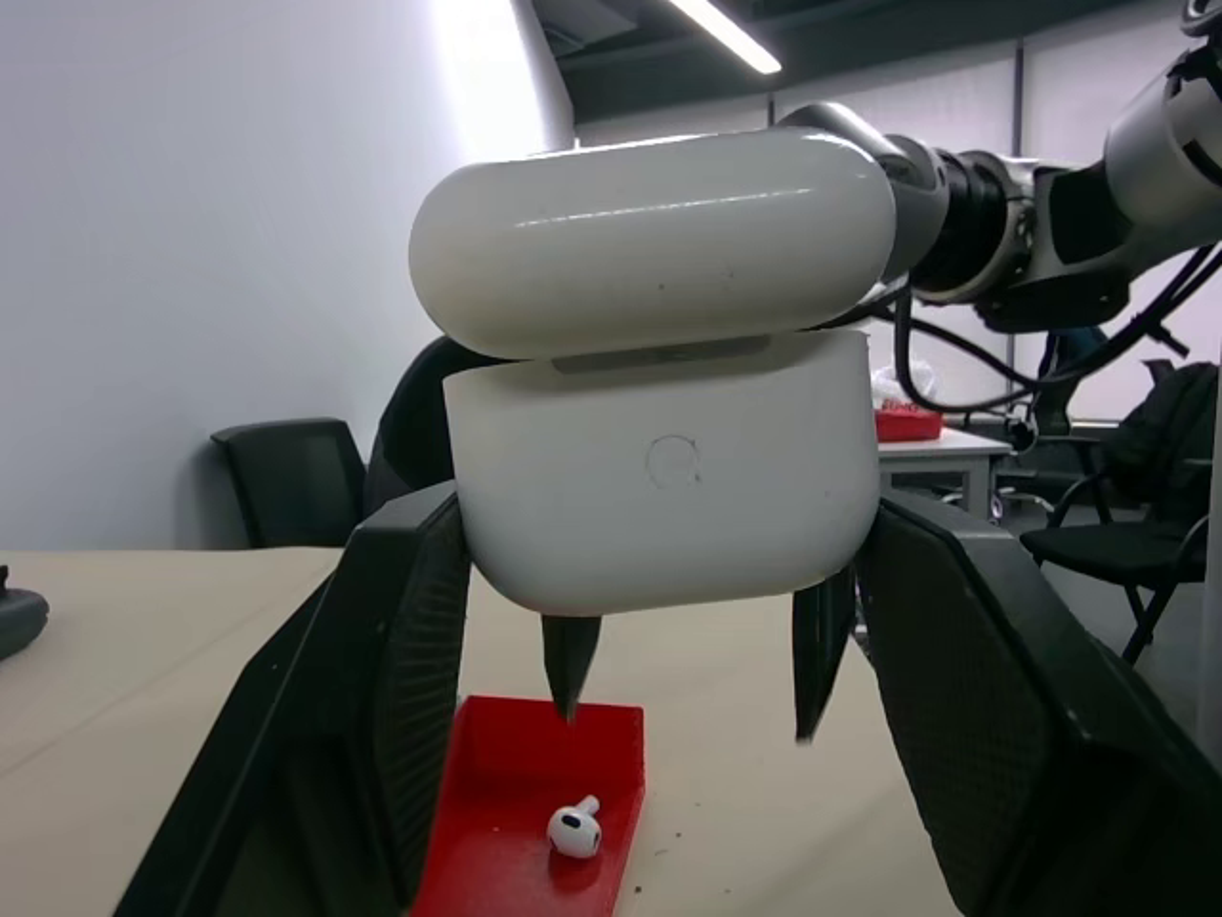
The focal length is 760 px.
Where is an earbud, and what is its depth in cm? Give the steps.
Location: (575, 835)
Opposite edges: (548, 828), (600, 828)
Size in pixels = 600 − 548 = 52 px
True size ≈ 1.9 cm
Depth = focal length × true size / size in pixels = 760 × 1.9 / 52 = 27.8 cm
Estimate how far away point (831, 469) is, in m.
0.084
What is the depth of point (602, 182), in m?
0.074
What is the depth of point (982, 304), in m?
0.369
